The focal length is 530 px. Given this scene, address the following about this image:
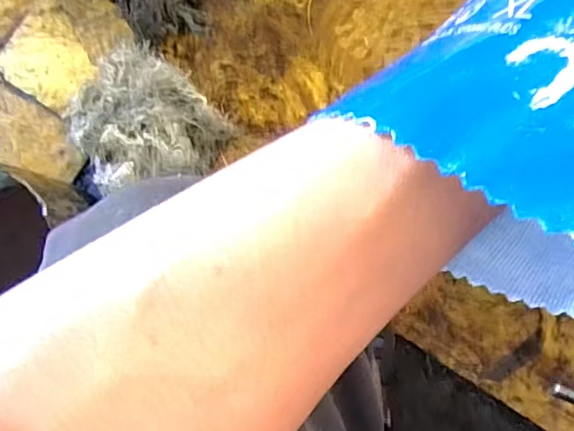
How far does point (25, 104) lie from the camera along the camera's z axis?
2.559ft

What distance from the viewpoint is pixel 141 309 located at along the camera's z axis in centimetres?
13.6

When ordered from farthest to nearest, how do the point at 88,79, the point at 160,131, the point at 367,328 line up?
1. the point at 88,79
2. the point at 160,131
3. the point at 367,328

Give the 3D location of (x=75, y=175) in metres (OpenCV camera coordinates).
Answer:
(-0.260, -0.046, 0.736)

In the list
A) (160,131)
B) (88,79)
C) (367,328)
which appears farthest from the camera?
(88,79)

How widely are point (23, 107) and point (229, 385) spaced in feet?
2.435

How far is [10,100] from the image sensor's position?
78.3cm

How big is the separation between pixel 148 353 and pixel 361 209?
6.3 centimetres

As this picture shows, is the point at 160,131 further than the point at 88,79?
No

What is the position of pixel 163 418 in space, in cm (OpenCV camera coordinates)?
(-2.9, 5.1, 13.3)

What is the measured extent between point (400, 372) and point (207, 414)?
1.832ft

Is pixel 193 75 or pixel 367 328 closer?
pixel 367 328

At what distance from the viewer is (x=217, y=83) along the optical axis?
0.733 m

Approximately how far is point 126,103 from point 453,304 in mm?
466

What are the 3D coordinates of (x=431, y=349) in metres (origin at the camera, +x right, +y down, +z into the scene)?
(0.188, 0.174, 0.642)

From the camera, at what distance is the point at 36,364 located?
137mm

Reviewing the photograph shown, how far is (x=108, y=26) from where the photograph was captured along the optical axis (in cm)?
76.1

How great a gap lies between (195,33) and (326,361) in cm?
66.2

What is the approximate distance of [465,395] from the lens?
63.1 centimetres

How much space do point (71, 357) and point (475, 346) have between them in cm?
59.4

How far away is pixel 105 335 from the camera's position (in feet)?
0.449

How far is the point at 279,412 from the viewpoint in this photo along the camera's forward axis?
150 mm
